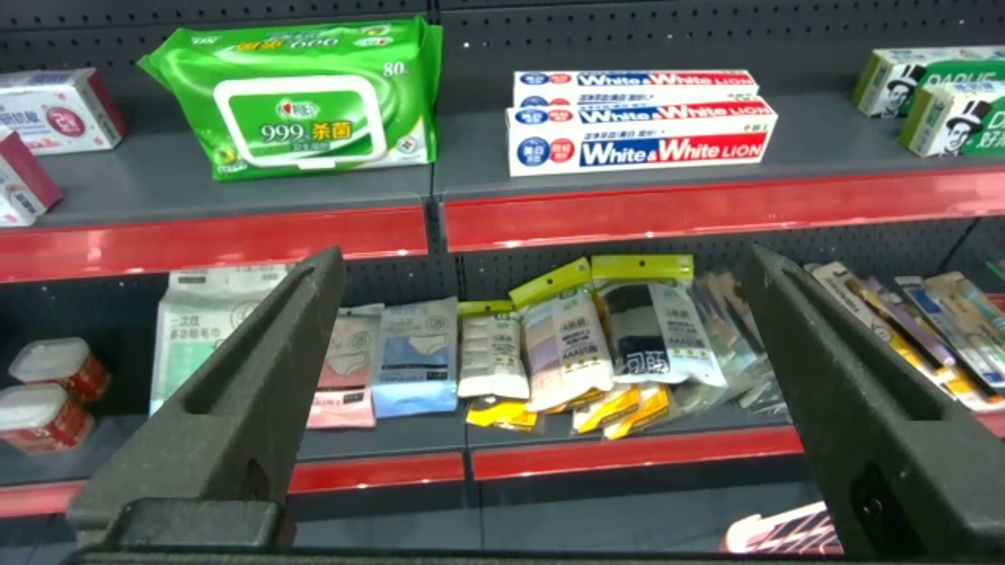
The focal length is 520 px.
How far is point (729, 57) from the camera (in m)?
0.583
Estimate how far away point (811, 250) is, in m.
0.862
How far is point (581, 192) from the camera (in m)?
0.390
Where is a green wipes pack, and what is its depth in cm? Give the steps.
Pixel: (308, 96)
Endpoints: (183, 105), (435, 93)
Size in pixels = sqrt((435 - 183)^2 + (105 - 93)^2) = 252 px
Real size: about 18.0 cm
Distance from the camera = focal length * real size / size in pixels = 520 * 18.0 / 252 = 37.1 cm
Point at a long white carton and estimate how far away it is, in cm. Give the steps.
Pixel: (588, 138)
Endpoints: (509, 142), (773, 129)
Size in pixels = sqrt((773 - 509)^2 + (142 - 129)^2) = 264 px
Real size: about 19.9 cm
Distance from the camera = focal length * real size / size in pixels = 520 * 19.9 / 264 = 39.2 cm
